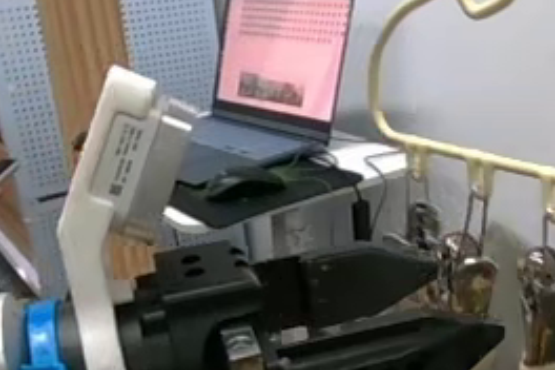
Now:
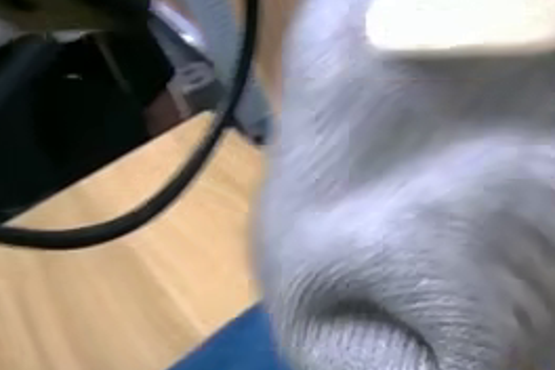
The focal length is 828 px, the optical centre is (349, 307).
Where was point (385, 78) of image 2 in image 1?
moved
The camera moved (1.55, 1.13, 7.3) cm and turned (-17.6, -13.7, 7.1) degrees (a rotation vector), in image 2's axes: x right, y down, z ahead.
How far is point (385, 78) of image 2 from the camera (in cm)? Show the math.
In image 1: it moved, so can't triangulate
Estimated depth ≈ 8.8 cm
